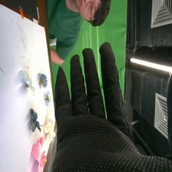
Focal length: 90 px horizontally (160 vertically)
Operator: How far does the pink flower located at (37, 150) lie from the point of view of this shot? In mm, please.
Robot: 254 millimetres
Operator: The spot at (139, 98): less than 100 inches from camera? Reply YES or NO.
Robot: YES
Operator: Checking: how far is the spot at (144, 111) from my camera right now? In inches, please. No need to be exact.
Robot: 80 inches
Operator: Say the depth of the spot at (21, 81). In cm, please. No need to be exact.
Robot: 23 centimetres
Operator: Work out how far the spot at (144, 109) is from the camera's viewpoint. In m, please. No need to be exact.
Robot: 2.03 metres
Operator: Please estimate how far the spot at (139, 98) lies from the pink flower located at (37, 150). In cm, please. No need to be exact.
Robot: 239 centimetres
